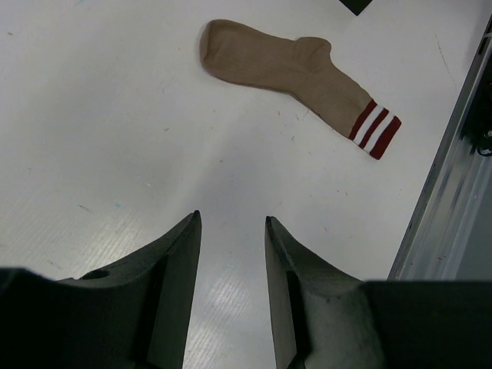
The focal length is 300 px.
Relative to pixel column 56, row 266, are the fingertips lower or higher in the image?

higher

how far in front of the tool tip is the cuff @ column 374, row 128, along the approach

25.9 centimetres

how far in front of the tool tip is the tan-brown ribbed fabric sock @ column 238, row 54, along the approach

29.8 centimetres

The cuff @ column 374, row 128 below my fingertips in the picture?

no

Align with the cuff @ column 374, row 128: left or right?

right

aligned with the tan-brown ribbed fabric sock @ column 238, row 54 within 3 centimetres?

no

